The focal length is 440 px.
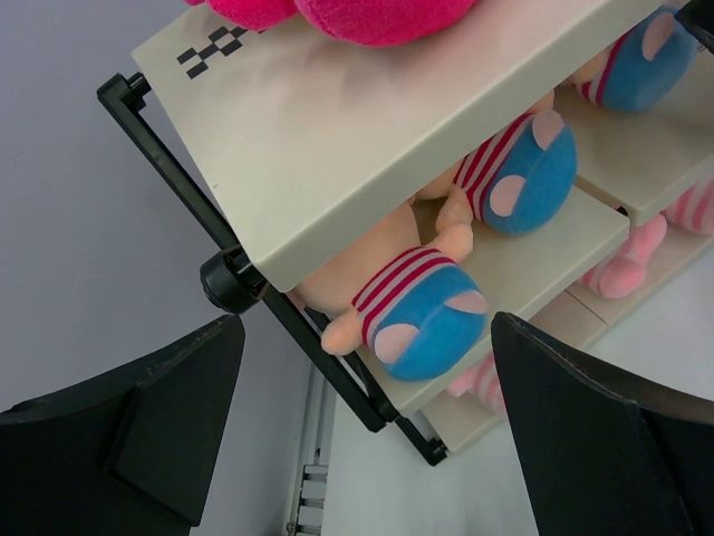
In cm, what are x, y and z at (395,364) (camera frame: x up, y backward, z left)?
(-6.2, -28.0, -2.1)

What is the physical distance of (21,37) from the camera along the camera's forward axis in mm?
324

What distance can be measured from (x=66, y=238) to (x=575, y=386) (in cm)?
38.2

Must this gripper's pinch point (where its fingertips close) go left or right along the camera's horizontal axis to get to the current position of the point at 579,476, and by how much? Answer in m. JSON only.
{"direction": "right", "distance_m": 0.040}

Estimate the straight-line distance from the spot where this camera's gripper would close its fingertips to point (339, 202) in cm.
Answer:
4.6

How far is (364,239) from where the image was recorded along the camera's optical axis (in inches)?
11.93

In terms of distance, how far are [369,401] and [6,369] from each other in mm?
256

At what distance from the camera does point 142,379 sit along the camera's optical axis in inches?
3.63

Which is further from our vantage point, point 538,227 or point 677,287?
point 677,287

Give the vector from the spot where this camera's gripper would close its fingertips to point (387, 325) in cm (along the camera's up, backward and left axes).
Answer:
(-1.8, -13.2, -1.5)

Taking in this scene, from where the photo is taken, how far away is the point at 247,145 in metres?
0.200

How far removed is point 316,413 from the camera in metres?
0.607

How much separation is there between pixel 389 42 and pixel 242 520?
21.29 inches

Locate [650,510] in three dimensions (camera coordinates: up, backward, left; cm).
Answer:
(-3.6, -6.4, -4.3)

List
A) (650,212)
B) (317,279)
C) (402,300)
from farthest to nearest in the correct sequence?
(650,212) > (317,279) > (402,300)

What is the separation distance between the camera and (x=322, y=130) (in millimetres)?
185

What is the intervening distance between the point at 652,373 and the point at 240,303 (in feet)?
1.584

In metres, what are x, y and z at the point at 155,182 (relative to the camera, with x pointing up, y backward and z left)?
(0.086, -0.433, 0.207)

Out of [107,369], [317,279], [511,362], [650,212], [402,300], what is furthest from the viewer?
[107,369]

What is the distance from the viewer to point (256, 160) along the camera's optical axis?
0.628 ft

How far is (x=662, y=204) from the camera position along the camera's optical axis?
1.108ft

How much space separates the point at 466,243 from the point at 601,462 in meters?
0.246

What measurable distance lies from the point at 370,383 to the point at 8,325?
0.851 feet

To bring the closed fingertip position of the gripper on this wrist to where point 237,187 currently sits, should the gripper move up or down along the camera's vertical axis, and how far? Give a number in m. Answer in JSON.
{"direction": "up", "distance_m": 0.054}

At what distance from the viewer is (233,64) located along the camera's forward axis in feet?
0.809

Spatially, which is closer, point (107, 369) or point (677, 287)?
point (107, 369)

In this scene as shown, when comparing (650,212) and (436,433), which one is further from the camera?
(436,433)
